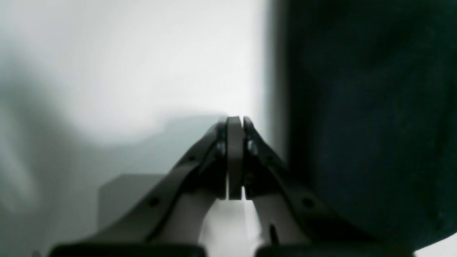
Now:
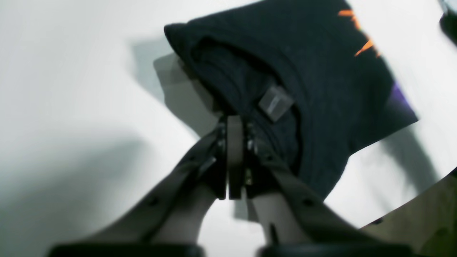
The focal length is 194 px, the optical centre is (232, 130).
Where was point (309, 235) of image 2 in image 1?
on the gripper
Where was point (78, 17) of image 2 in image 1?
out of view
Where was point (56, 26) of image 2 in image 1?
out of view
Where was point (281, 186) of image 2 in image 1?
on the gripper
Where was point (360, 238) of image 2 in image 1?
on the gripper
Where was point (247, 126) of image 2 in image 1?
on the gripper
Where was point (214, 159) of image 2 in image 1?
on the gripper
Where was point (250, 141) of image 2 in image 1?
on the gripper
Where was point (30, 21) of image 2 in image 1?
out of view
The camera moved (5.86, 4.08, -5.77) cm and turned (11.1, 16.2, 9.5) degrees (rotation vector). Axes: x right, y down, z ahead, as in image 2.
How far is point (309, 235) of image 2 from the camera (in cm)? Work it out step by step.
Match in image 1: it moves with the camera, so can't triangulate
Depth by eye ≈ 5.0 cm
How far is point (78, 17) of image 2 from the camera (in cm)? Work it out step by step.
Match in image 1: out of view, so can't triangulate
Depth by eye ≈ 16.3 cm
